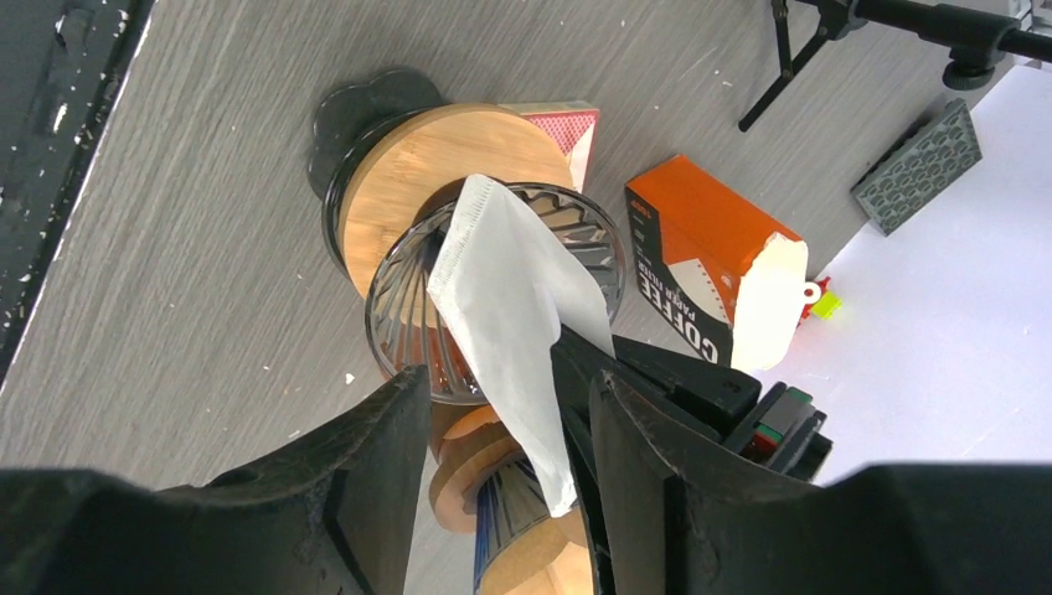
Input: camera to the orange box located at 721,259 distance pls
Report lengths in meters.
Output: 0.35 m.
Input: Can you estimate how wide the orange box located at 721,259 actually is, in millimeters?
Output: 152 mm.
